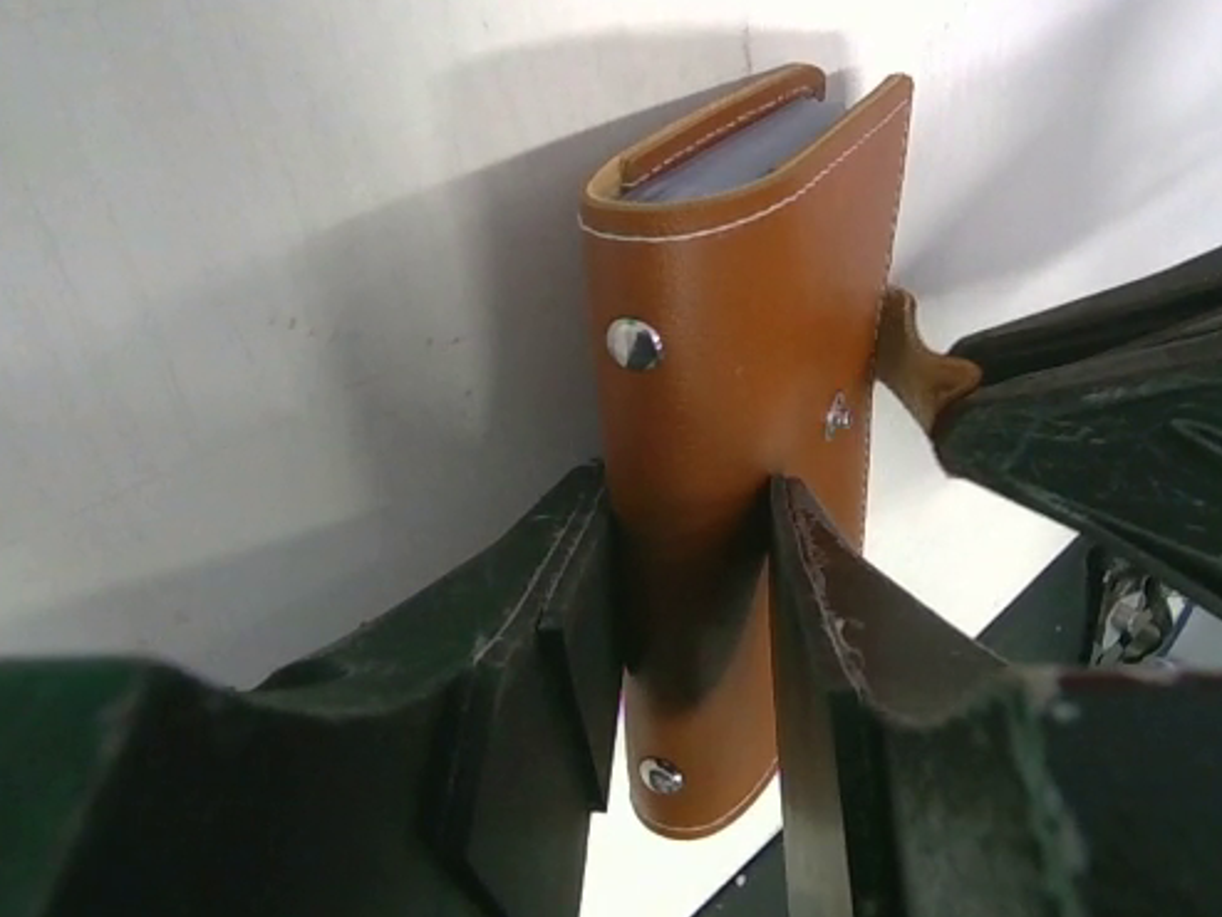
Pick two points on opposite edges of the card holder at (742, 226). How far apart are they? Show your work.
Real span ~ 11.7 cm
Opposite edges: (669, 833), (754, 82)
Apparent span = sqrt((754 - 669)**2 + (833 - 82)**2) = 756 px
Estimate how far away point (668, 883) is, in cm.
21.8
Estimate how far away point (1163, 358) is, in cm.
14.9
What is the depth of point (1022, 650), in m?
0.33
